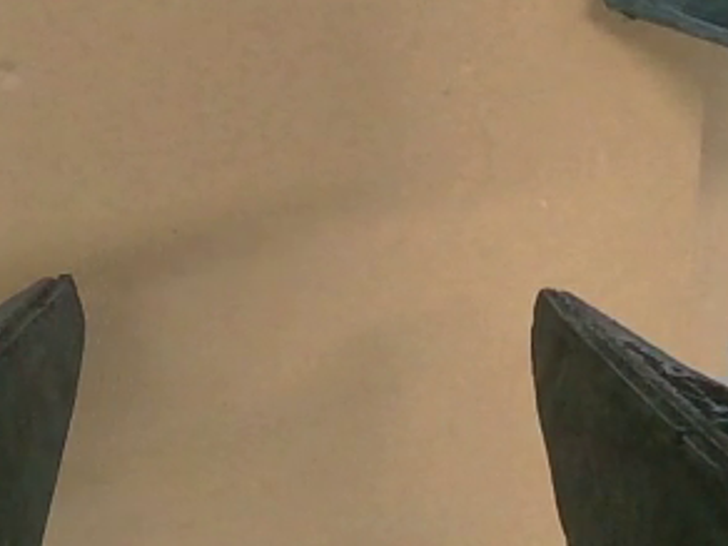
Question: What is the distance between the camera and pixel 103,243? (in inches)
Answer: About 9.6 in.

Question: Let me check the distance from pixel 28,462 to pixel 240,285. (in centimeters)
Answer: About 13.1 cm apart.

